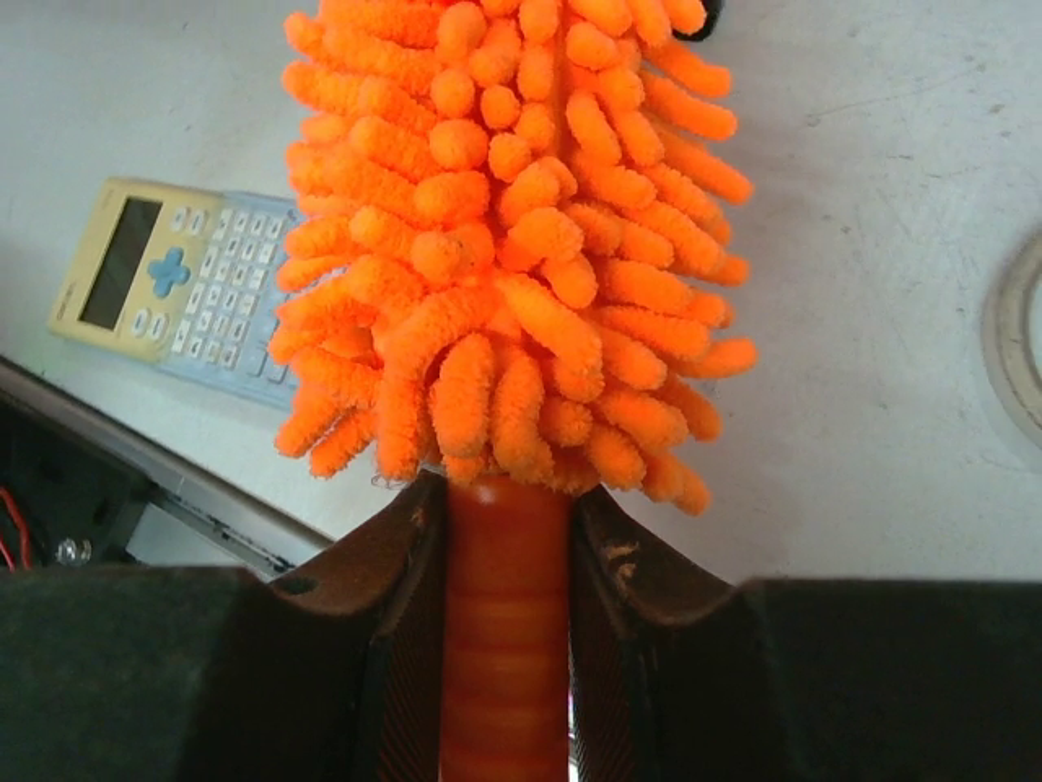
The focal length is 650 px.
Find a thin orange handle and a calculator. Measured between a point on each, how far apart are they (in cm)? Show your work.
Thin orange handle: at (505, 676), depth: about 10.9 cm
Calculator: at (171, 289), depth: about 26.5 cm
Offset across the image: about 16.9 cm
Depth offset = 26.5 - 10.9 = 15.6 cm
Distance = sqrt(offset across the image^2 + depth offset^2) = sqrt(16.9^2 + 15.6^2) = 23.0 cm
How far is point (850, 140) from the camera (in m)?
0.22
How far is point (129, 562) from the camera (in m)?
0.26
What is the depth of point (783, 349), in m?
0.21
